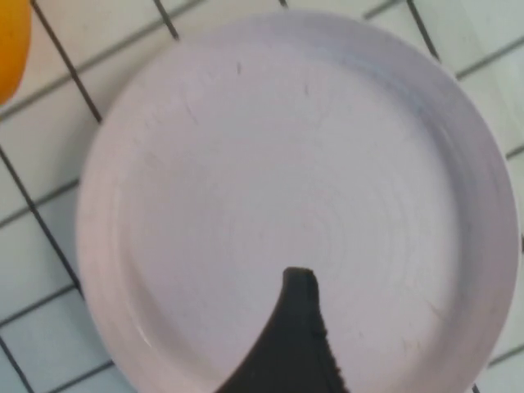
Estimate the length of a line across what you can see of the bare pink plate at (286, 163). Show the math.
Physical size ≈ 19.8 cm
Opposite edges: (79, 201), (513, 201)
Size in pixels = 513 - 79 = 434 px
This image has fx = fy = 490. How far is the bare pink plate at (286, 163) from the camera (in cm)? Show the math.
Depth = focal length × physical size / size in pixels = 490 × 19.8 / 434 = 22.4 cm
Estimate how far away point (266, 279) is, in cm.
24.3
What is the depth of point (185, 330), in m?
0.247
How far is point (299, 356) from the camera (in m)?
0.078
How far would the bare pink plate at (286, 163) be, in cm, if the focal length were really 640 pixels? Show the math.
Depth = focal length × physical size / size in pixels = 640 × 19.8 / 434 = 29.2 cm
